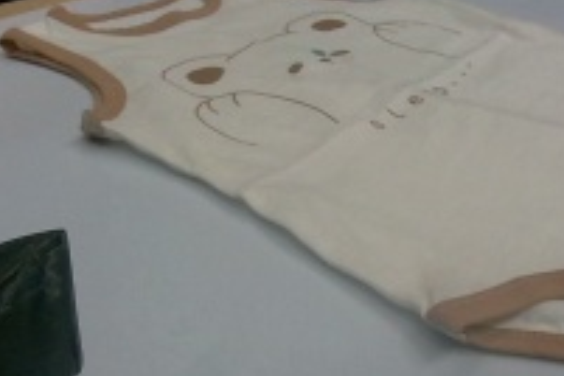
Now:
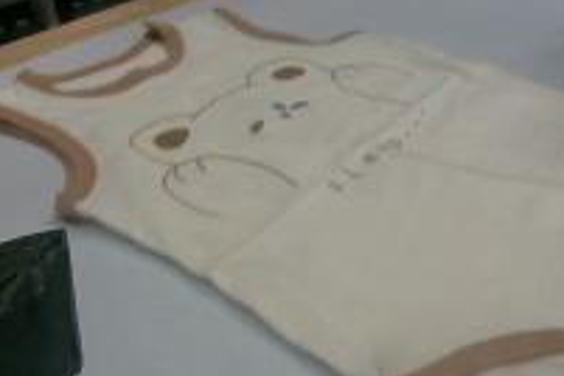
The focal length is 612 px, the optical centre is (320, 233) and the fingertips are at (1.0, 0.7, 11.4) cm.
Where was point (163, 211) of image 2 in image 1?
[194, 136]
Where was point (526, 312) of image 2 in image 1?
out of view
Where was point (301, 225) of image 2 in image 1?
[341, 157]
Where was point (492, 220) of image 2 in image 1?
[547, 163]
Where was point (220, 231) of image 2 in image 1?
[254, 157]
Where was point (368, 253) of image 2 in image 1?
[414, 186]
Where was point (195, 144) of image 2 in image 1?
[229, 81]
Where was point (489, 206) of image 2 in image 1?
[544, 150]
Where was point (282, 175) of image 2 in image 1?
[321, 112]
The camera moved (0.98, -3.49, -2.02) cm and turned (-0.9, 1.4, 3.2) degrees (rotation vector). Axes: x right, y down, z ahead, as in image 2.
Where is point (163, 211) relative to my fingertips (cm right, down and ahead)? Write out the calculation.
Match in image 1: (194, 136)
Lens distortion: small
Corrected for the turn = (194, 136) rotated by (0.9, -1.4, -3.2) degrees = (172, 133)
Parallax in y = 133 - 211 = -78 px
Pixels from centre = 133 - 233 = -100 px
Depth = (focal length · move down - pixels from centre · move ahead) / parallax = (612 · (-3.49) - (-100) · (-2.02)) / (-78) = (-2135.88 - 202) / (-78) = -2337.88 / (-78) = 30.0 cm
Right of the camera = (x - centre x) · depth / focal length = (163 - 320) · 30.0 / 612 = -7.7 cm
Down from the camera = (y - centre y) · depth / focal length = (211 - 233) · 30.0 / 612 = -1.1 cm
From the fingertips = (right, down, depth) - fingertips = (-7.7, -1.1, 30.0) - (1.0, 0.7, 11.4) = (-8.7, -1.8, 18.6) cm
Between the fingers? no
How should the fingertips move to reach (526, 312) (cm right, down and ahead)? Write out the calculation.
Match in image 1: out of view, so can't triangulate
Depth ≈ 24.6 cm
Right of the camera = (x - centre x) · depth / focal length = (526 - 320) · 24.6 / 612 = 8.3 cm
Down from the camera = (y - centre y) · depth / focal length = (312 - 233) · 24.6 / 612 = 3.2 cm
From the fingertips = (right, down, depth) - fingertips = (8.3, 3.2, 24.6) - (1.0, 0.7, 11.4) = (7.3, 2.5, 13.2) cm
Between the fingers? no
